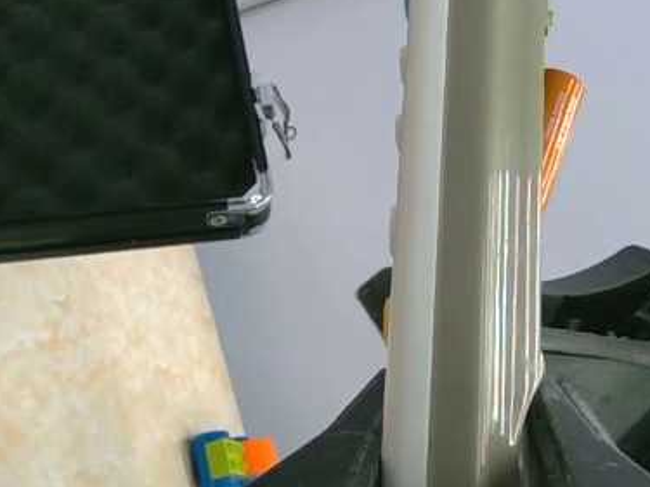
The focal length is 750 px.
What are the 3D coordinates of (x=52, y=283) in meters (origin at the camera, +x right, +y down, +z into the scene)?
(-0.195, 0.031, 0.590)

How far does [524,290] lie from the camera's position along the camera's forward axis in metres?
0.108

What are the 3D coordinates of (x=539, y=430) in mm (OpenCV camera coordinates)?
(31, 28, 105)

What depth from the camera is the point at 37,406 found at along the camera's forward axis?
51.7 centimetres

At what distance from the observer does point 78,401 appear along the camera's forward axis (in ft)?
1.839

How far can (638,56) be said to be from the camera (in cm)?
86.5

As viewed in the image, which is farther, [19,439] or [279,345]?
[279,345]

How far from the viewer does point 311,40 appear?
3.195 ft

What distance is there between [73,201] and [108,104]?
0.171ft

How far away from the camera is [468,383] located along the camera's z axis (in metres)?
0.095

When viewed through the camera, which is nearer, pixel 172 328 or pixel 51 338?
pixel 51 338

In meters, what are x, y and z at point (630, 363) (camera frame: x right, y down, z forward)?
(0.077, 0.030, 0.179)

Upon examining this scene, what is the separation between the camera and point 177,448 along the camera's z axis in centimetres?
67.3

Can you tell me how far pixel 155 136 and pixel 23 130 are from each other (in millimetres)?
52

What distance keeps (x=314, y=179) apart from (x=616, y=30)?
40.9 cm

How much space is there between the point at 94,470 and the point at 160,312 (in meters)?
0.217

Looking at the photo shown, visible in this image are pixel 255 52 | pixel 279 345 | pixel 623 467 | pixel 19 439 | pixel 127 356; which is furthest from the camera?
pixel 255 52

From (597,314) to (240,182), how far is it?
0.155 meters

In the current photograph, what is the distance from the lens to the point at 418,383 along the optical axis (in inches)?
3.77

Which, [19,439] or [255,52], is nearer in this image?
[19,439]

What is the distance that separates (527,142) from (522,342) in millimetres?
32

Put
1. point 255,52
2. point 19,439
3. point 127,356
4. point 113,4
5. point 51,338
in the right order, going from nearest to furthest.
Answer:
1. point 113,4
2. point 19,439
3. point 51,338
4. point 127,356
5. point 255,52

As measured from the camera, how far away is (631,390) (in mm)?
182
